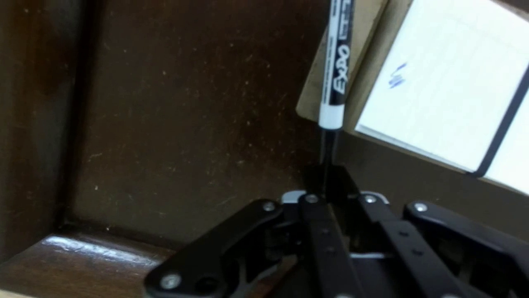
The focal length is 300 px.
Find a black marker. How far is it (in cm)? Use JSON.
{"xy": [337, 70], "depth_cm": 13.3}
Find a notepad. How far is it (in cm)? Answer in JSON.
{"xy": [446, 83], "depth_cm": 14.6}
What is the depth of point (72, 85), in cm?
16.0
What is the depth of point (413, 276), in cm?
7.7
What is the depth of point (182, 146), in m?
0.175
